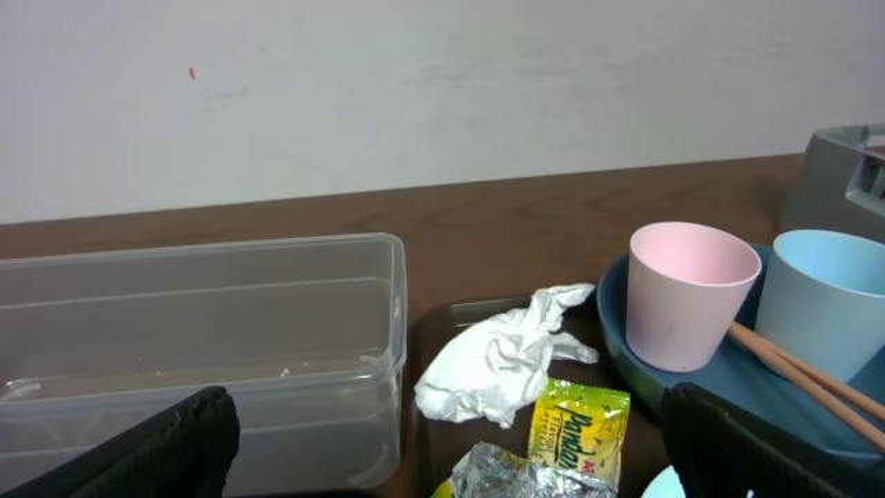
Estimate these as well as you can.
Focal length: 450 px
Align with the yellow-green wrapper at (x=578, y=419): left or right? right
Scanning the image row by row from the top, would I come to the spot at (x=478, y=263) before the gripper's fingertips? yes
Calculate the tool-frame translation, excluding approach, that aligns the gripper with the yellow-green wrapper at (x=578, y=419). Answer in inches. 3.3 right, then 5.9 down
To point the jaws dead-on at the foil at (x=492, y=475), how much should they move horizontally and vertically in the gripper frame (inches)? 0.9 right, then 4.7 down
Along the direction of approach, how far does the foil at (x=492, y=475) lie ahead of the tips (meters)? 0.074
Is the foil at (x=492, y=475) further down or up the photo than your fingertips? down
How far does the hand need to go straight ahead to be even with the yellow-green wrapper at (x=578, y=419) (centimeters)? 13.6
